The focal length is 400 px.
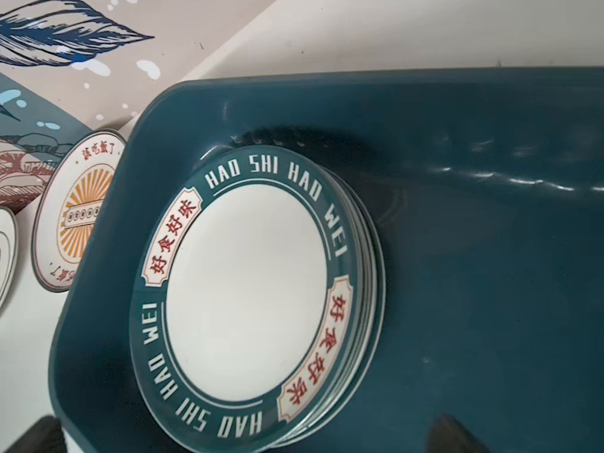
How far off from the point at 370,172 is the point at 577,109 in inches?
4.65

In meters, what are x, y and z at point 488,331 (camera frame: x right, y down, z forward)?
(0.094, 0.050, 0.226)

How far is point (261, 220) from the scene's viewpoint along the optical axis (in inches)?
10.40

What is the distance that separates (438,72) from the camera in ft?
0.66

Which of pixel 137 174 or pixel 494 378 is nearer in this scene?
pixel 494 378

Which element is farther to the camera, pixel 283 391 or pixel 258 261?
pixel 258 261

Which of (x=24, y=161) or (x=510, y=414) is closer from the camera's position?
(x=510, y=414)

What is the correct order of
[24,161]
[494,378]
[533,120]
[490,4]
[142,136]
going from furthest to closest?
[24,161]
[142,136]
[490,4]
[494,378]
[533,120]

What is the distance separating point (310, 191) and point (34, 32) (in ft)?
1.09

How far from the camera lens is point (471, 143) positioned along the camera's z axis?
0.751 feet

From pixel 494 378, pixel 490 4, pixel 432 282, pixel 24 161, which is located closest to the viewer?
pixel 494 378

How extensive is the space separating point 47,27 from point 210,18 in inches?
6.34

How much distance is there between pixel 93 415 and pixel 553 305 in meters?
0.28

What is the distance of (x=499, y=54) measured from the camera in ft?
0.88

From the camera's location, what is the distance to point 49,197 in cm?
46.0

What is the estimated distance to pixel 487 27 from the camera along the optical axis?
10.89 inches

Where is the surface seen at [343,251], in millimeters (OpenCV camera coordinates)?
(21, 12, 221)

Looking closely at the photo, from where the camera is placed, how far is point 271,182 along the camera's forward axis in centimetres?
26.5

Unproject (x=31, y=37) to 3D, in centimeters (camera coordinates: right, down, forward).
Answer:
(-27.0, -17.7, 35.7)

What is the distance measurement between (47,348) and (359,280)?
1.215 ft

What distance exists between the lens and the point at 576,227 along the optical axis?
0.22m

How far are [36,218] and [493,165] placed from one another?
48.3 centimetres

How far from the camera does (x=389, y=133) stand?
0.25 meters
